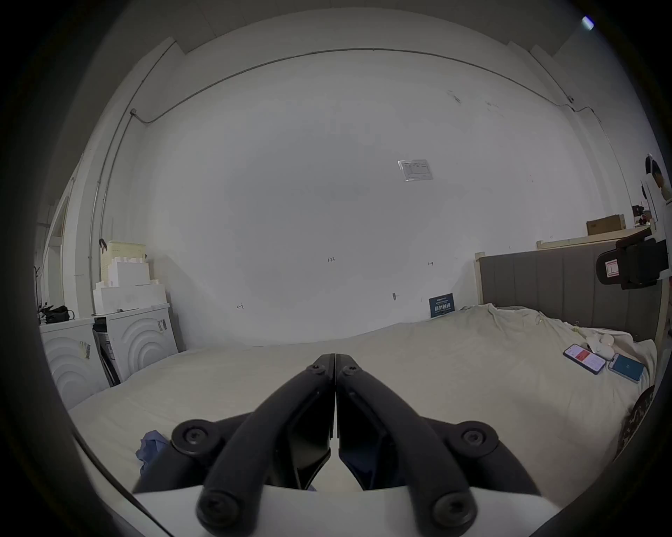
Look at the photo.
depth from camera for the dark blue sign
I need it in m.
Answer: 1.146 meters
